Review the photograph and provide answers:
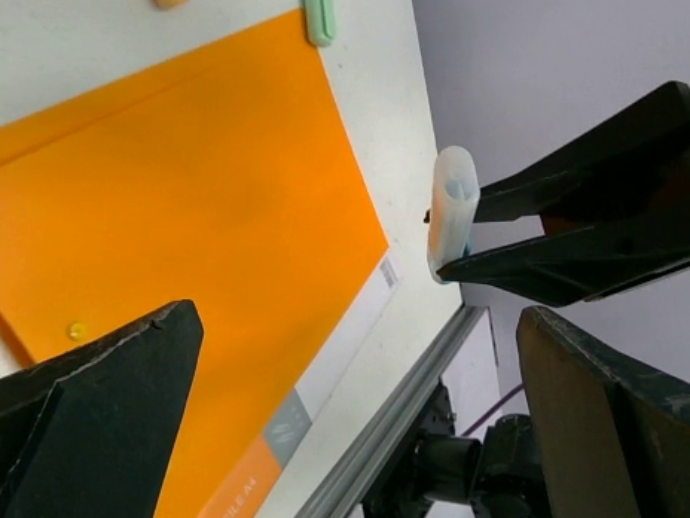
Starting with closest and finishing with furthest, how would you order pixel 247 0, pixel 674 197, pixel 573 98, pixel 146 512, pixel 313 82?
pixel 146 512 < pixel 674 197 < pixel 247 0 < pixel 313 82 < pixel 573 98

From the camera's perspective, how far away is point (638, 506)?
0.257 ft

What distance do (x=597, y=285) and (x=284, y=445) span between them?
222 mm

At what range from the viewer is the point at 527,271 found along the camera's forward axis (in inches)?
10.42

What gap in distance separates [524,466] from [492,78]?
17.35 inches

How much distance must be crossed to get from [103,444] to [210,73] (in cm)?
29.2

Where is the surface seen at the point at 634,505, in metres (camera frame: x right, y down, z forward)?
(0.041, 0.035, 0.080)

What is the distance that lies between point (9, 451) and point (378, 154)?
49.0 cm

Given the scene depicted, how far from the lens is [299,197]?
1.397 feet

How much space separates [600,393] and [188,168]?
284 mm

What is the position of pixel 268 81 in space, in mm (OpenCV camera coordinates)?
(-53, -123, 405)

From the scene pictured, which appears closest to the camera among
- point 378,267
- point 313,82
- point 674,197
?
point 674,197

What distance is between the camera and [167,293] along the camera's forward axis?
12.31 inches

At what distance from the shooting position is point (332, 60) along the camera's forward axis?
482mm

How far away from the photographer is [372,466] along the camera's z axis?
1.650 ft

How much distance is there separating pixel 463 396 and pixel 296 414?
1.229 feet

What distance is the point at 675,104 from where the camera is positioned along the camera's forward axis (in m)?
0.23

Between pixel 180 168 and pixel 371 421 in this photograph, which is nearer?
pixel 180 168

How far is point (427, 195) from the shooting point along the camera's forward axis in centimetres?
64.8

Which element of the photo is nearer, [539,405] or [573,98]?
[539,405]

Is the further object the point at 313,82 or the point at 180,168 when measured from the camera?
the point at 313,82

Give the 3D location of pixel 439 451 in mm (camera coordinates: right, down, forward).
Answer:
(91, 184, 555)

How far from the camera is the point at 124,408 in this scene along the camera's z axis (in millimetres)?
111
